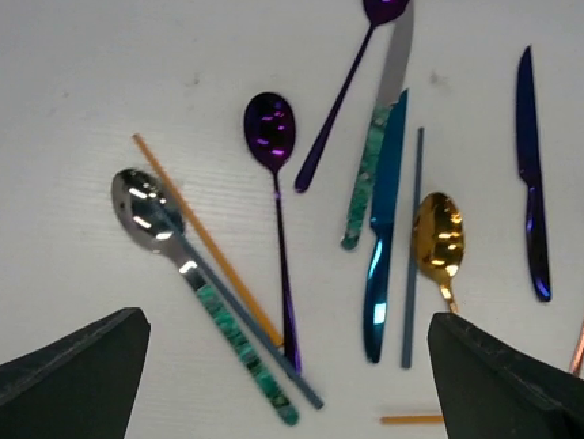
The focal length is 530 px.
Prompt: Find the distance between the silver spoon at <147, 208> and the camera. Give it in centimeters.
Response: The camera is 36.3 centimeters from the silver spoon at <147, 208>.

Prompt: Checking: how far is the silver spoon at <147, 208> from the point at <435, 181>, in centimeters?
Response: roughly 21.6 centimeters

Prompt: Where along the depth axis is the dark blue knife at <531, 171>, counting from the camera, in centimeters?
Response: Roughly 42.1 centimeters.

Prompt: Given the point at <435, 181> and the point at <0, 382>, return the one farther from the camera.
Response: The point at <435, 181> is deeper.

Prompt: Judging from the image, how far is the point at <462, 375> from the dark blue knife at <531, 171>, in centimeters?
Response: About 34.5 centimeters, straight-line.

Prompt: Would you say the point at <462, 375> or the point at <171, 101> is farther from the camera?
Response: It's the point at <171, 101>.

